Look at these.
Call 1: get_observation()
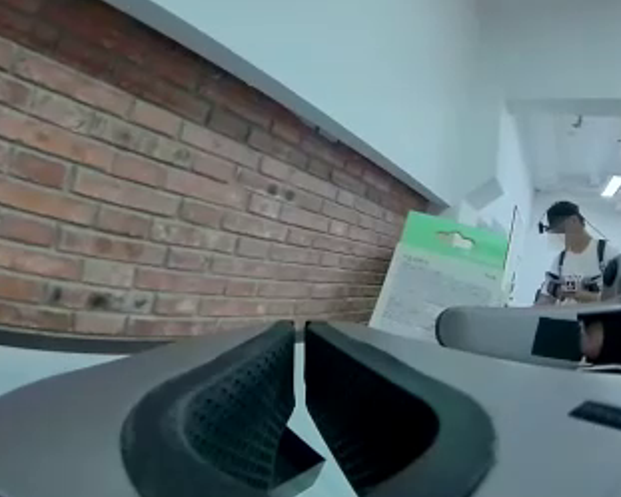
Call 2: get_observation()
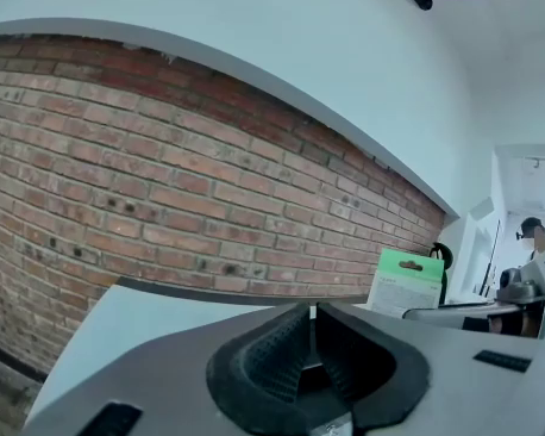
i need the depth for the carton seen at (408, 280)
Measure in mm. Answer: Roughly 142 mm.
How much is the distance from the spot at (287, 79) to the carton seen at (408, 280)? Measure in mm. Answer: Roughly 533 mm.
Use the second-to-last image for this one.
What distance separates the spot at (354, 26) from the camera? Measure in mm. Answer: Roughly 707 mm.
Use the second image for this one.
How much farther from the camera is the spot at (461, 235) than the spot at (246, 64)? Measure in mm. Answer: Roughly 497 mm.
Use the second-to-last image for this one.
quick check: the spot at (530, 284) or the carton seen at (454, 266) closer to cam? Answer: The carton seen at (454, 266).
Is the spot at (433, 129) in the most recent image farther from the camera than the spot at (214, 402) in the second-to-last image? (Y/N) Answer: Y.
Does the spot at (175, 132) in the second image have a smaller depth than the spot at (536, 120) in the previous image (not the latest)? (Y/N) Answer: Y.
